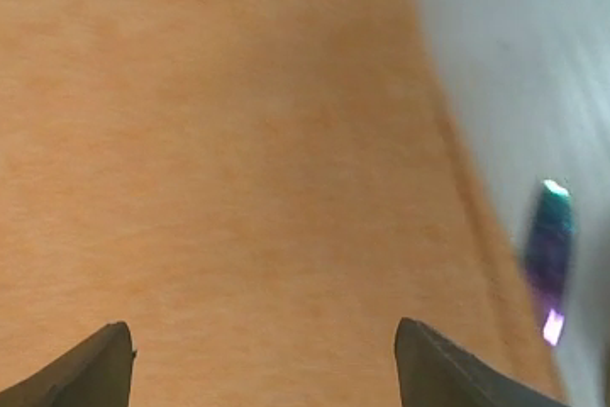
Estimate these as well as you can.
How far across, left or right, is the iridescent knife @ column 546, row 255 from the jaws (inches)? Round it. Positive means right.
4
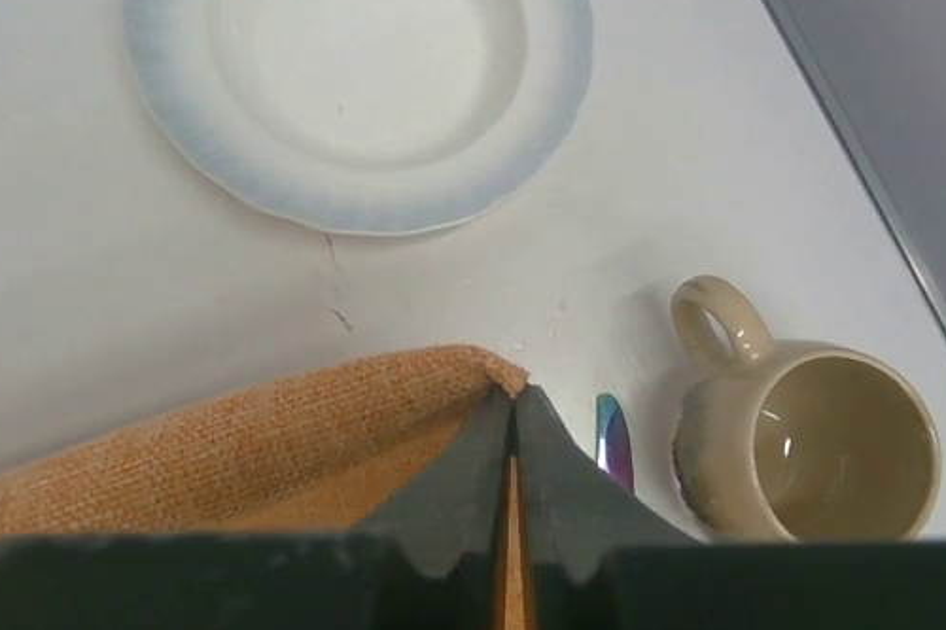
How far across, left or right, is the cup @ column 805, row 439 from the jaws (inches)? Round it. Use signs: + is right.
5
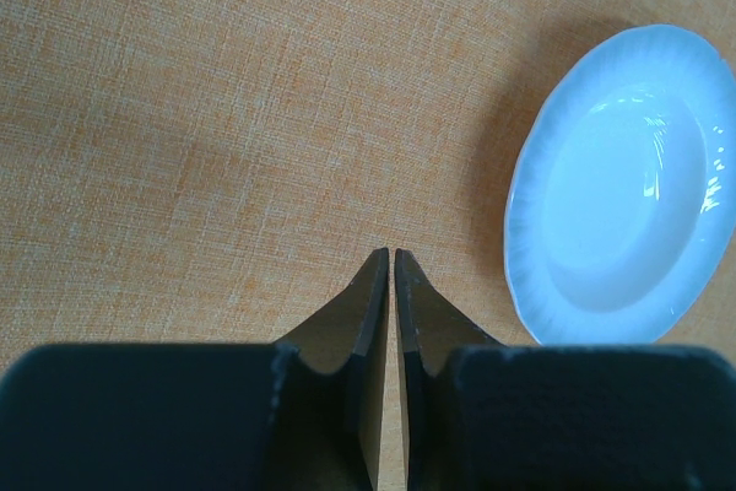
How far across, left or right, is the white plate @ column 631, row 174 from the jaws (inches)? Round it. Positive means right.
6
